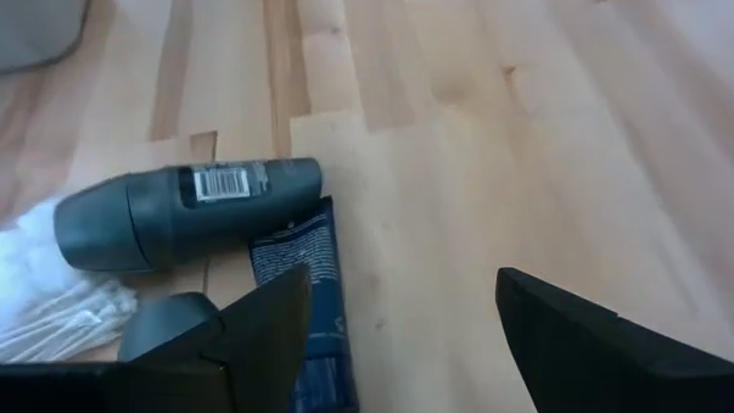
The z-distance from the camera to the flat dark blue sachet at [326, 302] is 0.15 m.
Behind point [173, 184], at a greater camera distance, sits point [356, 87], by 0.08 m.
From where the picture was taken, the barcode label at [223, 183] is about 0.17 m away.
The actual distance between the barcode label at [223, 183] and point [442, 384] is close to 0.12 m.
